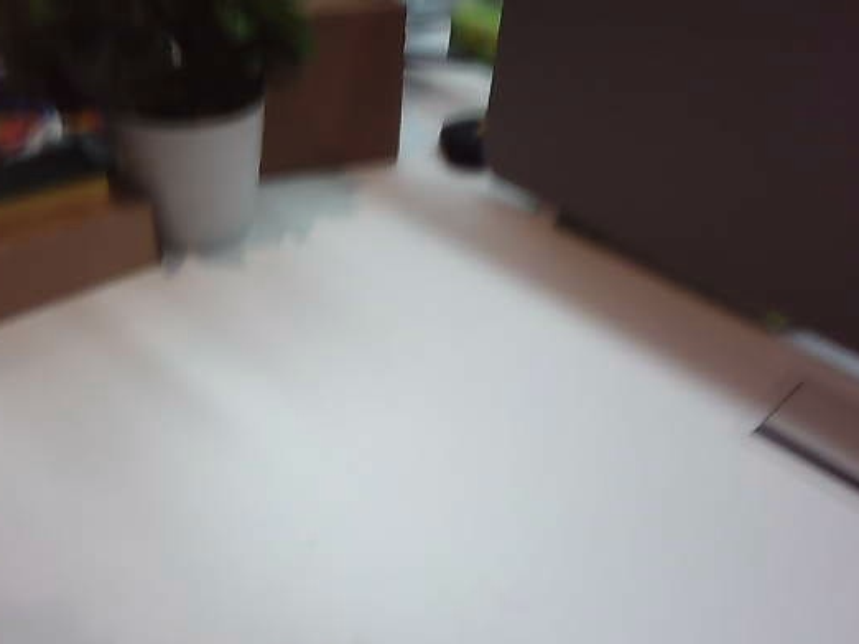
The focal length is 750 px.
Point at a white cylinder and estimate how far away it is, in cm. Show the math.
Pixel: (195, 168)
Endpoints: (140, 187), (259, 171)
Apparent span = sqrt((259 - 140)**2 + (187 - 171)**2) = 120 px
Physical span ~ 11.3 cm
Distance = focal length * physical span / apparent span = 750 * 11.3 / 120 = 70.6 cm
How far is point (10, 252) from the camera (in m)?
0.61
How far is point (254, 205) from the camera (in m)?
0.77
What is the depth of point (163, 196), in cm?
69.3
